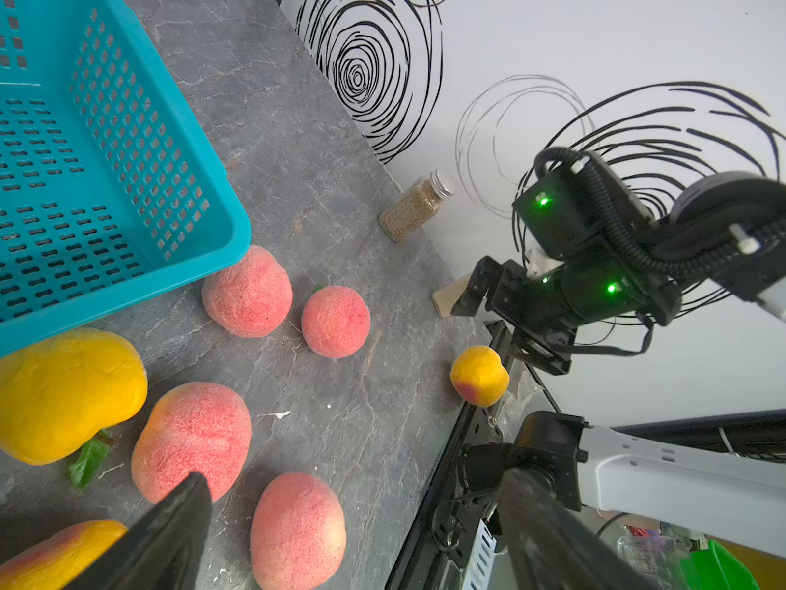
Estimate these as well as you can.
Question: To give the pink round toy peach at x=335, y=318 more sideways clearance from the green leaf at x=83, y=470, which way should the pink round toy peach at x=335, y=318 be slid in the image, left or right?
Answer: Right.

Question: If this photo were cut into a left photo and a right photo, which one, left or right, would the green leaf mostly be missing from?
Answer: Right.

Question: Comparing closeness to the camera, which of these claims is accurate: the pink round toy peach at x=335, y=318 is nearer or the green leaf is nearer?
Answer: The green leaf is nearer.

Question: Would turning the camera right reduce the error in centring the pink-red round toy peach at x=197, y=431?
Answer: No.

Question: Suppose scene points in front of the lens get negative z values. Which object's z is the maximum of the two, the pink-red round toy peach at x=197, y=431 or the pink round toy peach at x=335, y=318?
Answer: The pink-red round toy peach.

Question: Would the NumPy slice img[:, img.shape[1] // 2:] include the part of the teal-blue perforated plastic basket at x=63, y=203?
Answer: No.

